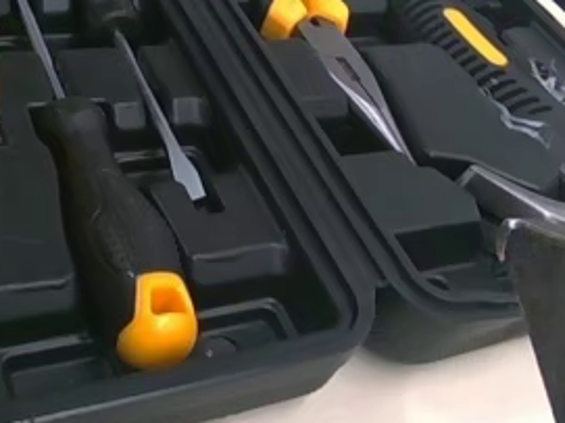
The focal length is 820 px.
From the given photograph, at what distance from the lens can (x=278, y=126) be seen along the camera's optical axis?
0.795 feet

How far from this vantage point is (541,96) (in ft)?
0.979

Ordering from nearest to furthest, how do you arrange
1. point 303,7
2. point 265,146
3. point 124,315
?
point 124,315, point 265,146, point 303,7

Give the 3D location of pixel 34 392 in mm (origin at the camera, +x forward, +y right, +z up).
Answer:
(178, -56, -41)

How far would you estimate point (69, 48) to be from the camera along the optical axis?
26.2 cm

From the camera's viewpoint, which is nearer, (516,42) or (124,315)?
(124,315)

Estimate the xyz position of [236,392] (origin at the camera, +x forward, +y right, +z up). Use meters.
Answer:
(0.185, -0.011, -0.040)

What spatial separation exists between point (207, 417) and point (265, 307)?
0.034 m

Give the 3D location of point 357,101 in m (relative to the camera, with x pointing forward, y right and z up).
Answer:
(0.269, 0.023, 0.036)

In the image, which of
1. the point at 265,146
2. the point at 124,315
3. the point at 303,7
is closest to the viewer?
the point at 124,315

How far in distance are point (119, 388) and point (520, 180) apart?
0.152 metres

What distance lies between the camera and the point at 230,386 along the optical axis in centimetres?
18.2

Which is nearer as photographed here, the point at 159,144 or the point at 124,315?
the point at 124,315

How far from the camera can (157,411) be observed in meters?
0.176

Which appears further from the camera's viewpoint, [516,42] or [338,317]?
[516,42]

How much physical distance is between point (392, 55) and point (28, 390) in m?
0.173

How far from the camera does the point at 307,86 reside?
0.264m

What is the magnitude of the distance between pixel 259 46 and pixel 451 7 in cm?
9.5

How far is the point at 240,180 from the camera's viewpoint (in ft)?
0.759

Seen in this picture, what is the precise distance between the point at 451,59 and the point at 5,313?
0.185 meters

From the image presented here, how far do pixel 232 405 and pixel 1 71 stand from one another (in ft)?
0.387

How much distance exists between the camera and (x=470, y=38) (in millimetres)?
306

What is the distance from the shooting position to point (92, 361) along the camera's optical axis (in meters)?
0.190
